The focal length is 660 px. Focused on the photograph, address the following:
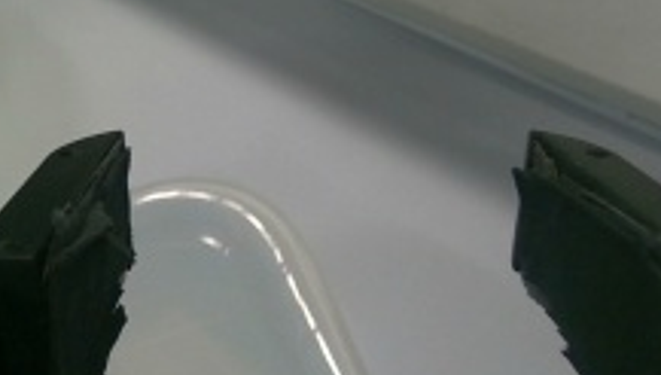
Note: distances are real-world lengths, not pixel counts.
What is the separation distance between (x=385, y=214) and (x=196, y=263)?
2.39 inches

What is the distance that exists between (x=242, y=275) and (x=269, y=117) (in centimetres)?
5.9

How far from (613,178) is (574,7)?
0.497ft

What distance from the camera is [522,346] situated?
18.5 cm

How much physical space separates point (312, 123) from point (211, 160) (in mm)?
37

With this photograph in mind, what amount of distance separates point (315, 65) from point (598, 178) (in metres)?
0.164

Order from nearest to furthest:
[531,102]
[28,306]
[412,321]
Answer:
[28,306] → [412,321] → [531,102]

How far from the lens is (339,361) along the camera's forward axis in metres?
0.188

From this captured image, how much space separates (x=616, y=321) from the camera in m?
0.082

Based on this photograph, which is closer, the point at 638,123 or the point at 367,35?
the point at 638,123

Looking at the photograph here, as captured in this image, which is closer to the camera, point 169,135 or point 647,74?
point 647,74

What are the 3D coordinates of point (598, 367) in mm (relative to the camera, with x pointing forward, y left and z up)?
(87, -33, -22)

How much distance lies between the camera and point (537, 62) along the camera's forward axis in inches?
8.48

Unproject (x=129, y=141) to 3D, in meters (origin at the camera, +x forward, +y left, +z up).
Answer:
(0.234, 0.073, 0.017)

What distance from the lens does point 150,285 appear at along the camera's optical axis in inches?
8.06

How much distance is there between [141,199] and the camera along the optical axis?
0.220 m

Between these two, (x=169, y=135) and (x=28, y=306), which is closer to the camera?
(x=28, y=306)

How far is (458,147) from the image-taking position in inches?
8.58

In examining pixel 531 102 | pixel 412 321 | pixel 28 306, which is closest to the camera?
pixel 28 306

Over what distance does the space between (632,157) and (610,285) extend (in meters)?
0.141

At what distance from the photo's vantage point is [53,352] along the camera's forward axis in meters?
0.071

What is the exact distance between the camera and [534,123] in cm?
21.9

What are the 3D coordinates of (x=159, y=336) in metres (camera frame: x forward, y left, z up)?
(0.196, 0.051, -0.044)
